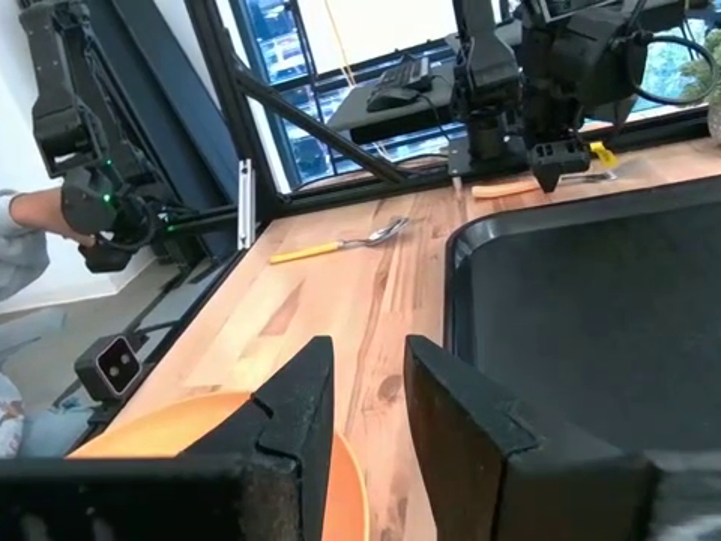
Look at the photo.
Along the optical axis, what's the offset from the spot at pixel 93,317 to the spot at pixel 308,44? Reply in plain English.
=> The offset in depth of the spot at pixel 308,44 relative to the spot at pixel 93,317 is 0.47 meters.
From where this photo was taken, how far away is the spot at pixel 559,305? Reply in plain English.
=> The spot at pixel 559,305 has a depth from the camera of 0.42 meters.
Farther one, the spot at pixel 182,80 or the spot at pixel 383,418? Reply in plain English.
=> As for the spot at pixel 182,80 and the spot at pixel 383,418, the farther away is the spot at pixel 182,80.
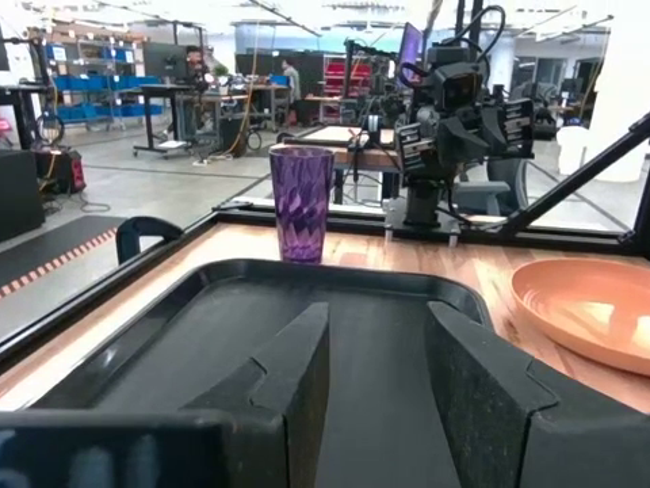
From where this photo was taken, how far away is the spot at pixel 83,235? Reply in plain English.
=> The spot at pixel 83,235 has a depth from the camera of 3.26 meters.
Farther one, the spot at pixel 129,267 or the spot at pixel 121,88? Reply in plain English.
=> As for the spot at pixel 129,267 and the spot at pixel 121,88, the farther away is the spot at pixel 121,88.
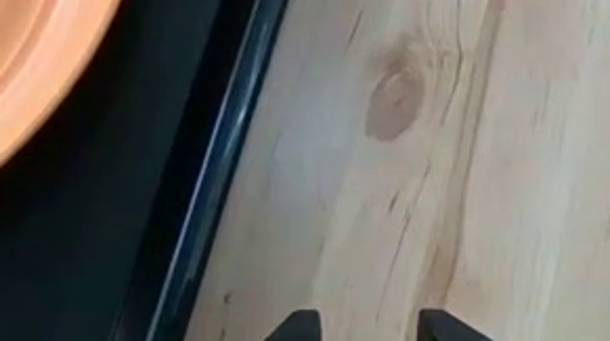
From where this photo was taken, how far away is the spot at pixel 426,34? Reply in plain English.
=> The spot at pixel 426,34 has a depth from the camera of 0.24 meters.
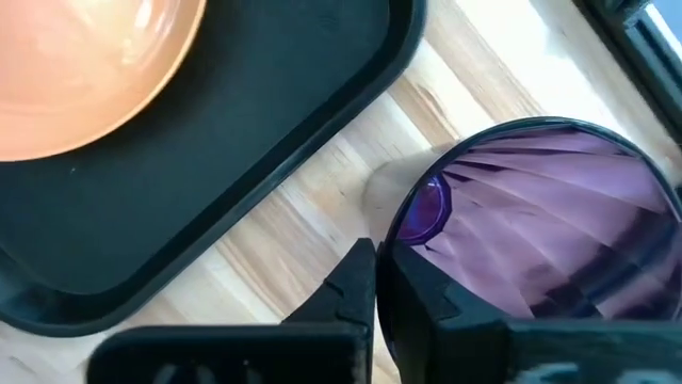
From where this photo was taken, how far away is the spot at pixel 168,306? Reply in plain English.
=> The spot at pixel 168,306 has a depth from the camera of 0.25 meters.
